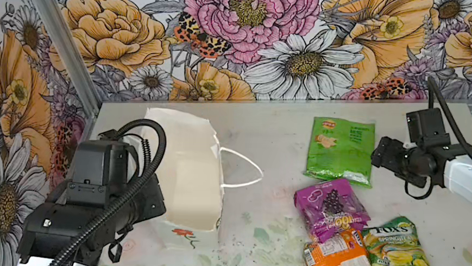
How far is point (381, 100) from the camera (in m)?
1.287
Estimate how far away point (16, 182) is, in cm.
89.9
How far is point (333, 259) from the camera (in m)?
0.894
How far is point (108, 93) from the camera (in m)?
1.239
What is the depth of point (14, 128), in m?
0.891
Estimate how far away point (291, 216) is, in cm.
98.7
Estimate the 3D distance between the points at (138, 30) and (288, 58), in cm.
40.3
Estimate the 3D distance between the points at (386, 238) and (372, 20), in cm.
54.5
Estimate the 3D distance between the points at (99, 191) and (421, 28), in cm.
91.1
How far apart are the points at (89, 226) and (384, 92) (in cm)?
100.6
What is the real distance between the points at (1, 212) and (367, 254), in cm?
77.6
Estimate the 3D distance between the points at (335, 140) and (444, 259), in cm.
39.6
